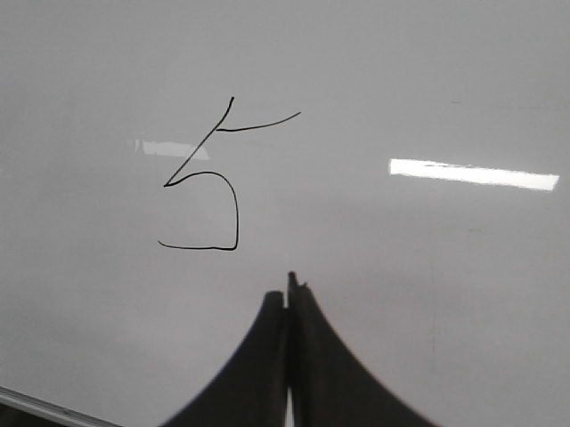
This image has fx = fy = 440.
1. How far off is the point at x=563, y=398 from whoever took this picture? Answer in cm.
Its depth is about 32.5 cm.
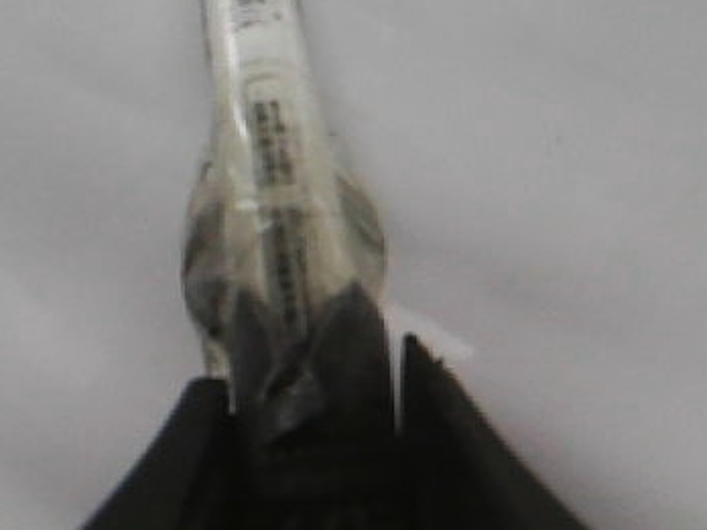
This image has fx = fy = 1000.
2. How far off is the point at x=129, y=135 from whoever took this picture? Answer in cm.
Its depth is about 22.1 cm.
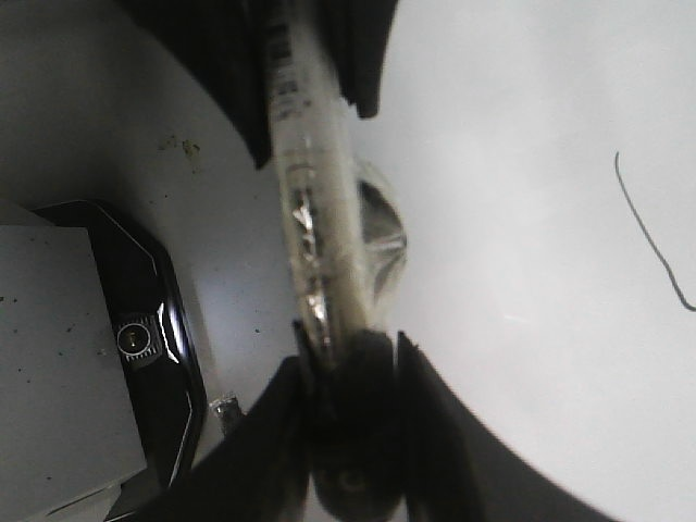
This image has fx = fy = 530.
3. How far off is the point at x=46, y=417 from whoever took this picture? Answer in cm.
Its depth is about 62.1 cm.
